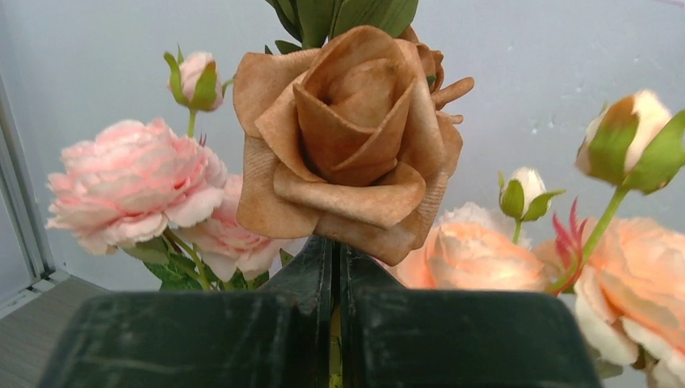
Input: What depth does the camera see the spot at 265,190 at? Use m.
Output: I'd say 0.084 meters.
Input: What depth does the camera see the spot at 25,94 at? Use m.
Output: I'd say 0.525 meters.
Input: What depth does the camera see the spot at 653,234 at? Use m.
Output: I'd say 0.121 meters.
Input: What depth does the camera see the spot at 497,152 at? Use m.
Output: I'd say 0.360 meters.
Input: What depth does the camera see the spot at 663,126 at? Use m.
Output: I'd say 0.103 meters.
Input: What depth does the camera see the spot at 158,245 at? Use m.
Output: I'd say 0.195 meters.
